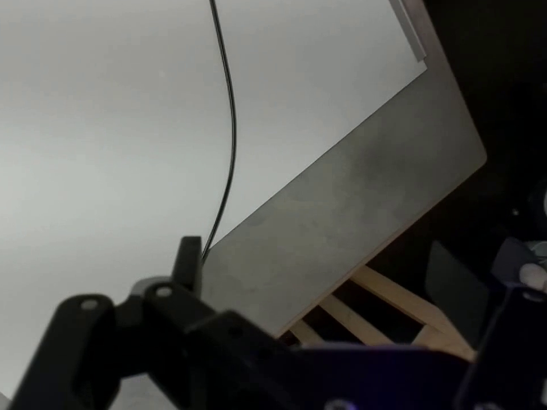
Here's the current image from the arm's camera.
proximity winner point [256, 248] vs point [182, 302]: point [182, 302]
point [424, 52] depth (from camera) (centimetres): 51.0
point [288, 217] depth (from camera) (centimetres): 49.9
